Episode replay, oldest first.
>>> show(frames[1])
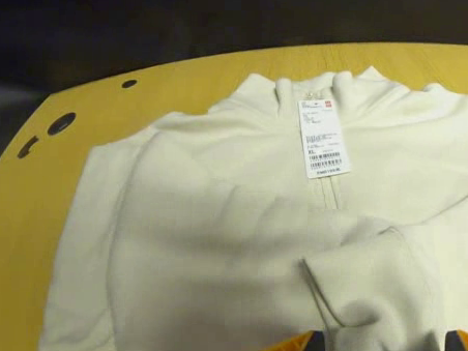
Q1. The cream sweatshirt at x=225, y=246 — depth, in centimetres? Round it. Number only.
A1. 23

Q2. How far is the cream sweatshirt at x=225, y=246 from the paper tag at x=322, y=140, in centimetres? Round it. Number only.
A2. 14

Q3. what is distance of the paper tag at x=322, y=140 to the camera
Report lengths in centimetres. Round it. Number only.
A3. 29

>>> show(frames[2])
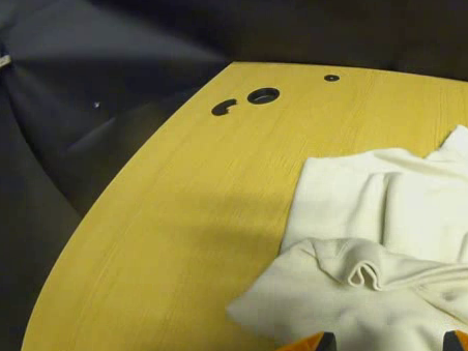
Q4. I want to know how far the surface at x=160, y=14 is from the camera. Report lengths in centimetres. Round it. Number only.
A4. 55

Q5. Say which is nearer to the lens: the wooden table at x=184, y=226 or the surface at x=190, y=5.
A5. wooden table at x=184, y=226

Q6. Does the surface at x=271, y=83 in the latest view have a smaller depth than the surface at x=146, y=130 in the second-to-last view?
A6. No.

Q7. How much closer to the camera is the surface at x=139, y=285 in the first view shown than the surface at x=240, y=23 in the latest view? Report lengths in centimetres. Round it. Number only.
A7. 31

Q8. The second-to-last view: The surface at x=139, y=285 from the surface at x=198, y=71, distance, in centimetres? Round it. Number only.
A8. 37

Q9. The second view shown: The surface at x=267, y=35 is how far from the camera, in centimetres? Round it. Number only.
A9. 54

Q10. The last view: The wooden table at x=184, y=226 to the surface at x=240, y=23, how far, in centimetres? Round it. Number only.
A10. 39

